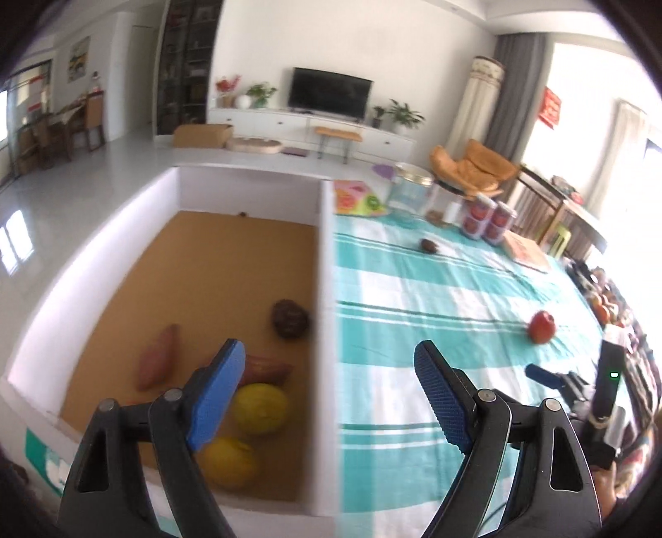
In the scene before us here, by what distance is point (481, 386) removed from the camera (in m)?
0.284

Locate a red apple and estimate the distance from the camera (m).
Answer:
(542, 326), 0.343 m

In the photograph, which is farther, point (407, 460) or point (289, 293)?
point (289, 293)

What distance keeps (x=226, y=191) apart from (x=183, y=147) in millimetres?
2579

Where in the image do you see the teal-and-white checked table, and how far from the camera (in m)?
(413, 298), 0.392 m

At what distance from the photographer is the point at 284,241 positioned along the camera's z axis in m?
0.425

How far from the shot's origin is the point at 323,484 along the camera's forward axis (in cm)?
10.8

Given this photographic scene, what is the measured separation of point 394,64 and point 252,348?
305.0 centimetres

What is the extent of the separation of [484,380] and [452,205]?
0.438 metres

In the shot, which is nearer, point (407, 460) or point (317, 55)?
point (407, 460)

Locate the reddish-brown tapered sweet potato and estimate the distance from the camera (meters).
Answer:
(159, 362), 0.204 meters

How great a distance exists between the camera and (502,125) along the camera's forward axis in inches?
73.76

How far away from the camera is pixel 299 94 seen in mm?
2268

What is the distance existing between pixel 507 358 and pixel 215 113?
3138mm

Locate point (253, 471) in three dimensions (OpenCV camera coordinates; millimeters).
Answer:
(-58, 154, 149)

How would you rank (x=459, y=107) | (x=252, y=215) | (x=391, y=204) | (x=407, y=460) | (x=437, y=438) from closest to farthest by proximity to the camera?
(x=407, y=460) → (x=437, y=438) → (x=252, y=215) → (x=391, y=204) → (x=459, y=107)

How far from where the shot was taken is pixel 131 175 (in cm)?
170.1

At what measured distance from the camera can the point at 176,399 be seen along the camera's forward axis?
0.068 metres

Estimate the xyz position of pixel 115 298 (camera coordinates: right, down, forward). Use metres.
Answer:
(-0.290, 0.033, 0.259)

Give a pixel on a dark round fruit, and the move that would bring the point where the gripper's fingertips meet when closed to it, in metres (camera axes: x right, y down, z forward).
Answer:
(290, 317), offset (-0.041, 0.013, 0.147)

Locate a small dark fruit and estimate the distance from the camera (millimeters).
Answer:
(430,246), 487 millimeters

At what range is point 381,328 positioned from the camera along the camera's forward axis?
1.101 feet
